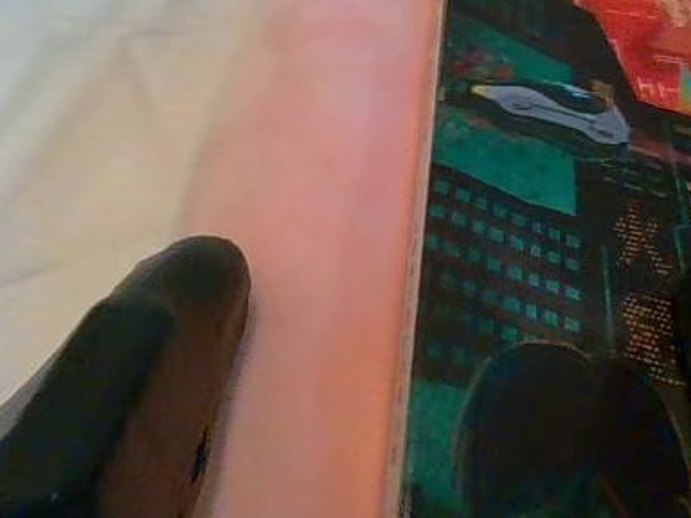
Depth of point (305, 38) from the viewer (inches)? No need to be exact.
I'd estimate 6 in.
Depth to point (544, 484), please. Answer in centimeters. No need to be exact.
Estimated at 9 cm.
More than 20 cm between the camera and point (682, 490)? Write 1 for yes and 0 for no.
0
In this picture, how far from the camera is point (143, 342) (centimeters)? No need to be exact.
Roughly 7 cm.
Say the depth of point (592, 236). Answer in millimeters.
I'd estimate 105 mm.
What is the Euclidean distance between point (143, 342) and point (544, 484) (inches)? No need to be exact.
It's about 2 in.
